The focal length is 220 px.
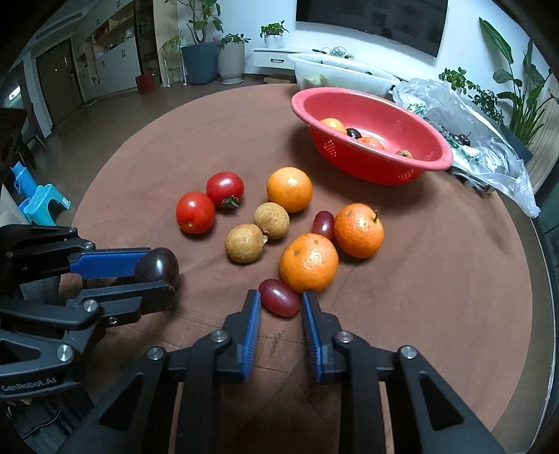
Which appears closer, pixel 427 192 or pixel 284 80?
pixel 427 192

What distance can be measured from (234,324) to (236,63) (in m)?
2.45

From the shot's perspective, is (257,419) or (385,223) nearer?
(257,419)

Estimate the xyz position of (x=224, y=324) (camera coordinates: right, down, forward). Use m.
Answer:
(-0.025, 0.037, 0.091)

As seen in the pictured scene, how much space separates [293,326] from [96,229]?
8.23 inches

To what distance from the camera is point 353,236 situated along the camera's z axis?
0.14 m

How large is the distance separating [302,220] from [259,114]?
224 millimetres

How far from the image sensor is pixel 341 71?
250mm

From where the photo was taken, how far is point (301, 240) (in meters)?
0.13

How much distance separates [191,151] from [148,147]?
0.276 feet

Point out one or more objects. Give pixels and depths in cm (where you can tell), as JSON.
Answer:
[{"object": "mandarin", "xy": [308, 261], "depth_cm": 12.0}, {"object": "crumpled clear plastic bag", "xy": [489, 150]}, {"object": "red colander", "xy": [366, 163], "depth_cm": 17.2}, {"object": "red grape", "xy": [280, 302], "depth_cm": 12.1}]

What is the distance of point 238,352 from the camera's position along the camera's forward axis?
7.4 centimetres

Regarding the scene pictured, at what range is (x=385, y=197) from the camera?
0.20m

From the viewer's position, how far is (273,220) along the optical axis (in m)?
0.15

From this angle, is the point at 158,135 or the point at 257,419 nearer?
the point at 257,419

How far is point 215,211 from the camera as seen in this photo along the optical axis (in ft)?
0.52

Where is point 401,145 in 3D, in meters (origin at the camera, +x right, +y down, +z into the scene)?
(0.170, -0.137, 0.246)

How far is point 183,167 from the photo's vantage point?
8.25 inches
